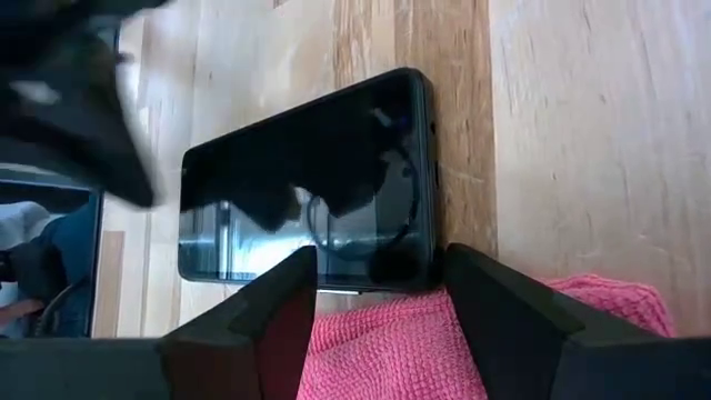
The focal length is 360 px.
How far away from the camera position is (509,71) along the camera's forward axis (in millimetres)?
107

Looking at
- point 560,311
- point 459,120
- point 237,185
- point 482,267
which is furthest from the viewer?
point 237,185

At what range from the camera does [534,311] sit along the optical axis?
2.60 inches

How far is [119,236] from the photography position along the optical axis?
0.277 metres

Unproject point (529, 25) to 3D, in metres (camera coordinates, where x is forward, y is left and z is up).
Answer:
(0.103, -0.050, 0.051)

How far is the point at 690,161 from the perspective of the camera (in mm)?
78

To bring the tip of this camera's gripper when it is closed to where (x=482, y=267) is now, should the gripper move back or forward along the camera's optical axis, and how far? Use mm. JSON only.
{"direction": "back", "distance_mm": 22}

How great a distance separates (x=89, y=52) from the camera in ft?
0.493

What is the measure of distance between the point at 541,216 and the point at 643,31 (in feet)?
0.164

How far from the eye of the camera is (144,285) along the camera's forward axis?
244mm

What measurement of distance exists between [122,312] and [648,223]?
309 mm

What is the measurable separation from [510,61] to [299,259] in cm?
8.4

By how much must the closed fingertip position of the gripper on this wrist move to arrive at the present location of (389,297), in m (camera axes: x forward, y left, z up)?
(0.012, -0.001, -0.014)

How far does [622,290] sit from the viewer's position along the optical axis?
0.083m

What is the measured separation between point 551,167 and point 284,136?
9.9 centimetres

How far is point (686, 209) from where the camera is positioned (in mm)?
78

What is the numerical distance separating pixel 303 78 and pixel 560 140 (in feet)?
0.368

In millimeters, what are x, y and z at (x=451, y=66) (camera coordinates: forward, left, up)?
(118, -32, 45)

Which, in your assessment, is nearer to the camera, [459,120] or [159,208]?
[459,120]

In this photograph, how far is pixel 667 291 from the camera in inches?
3.09

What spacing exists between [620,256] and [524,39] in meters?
0.065

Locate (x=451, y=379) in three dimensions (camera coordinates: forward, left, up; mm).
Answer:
(100, -27, -50)

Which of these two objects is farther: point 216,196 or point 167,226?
point 167,226

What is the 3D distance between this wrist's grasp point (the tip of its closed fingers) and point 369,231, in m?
0.015

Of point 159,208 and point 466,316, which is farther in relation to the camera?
point 159,208

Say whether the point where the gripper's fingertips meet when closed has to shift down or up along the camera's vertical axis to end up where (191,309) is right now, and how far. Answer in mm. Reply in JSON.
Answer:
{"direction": "down", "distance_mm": 43}

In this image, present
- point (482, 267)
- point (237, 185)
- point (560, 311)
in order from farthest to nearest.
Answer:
point (237, 185) → point (482, 267) → point (560, 311)
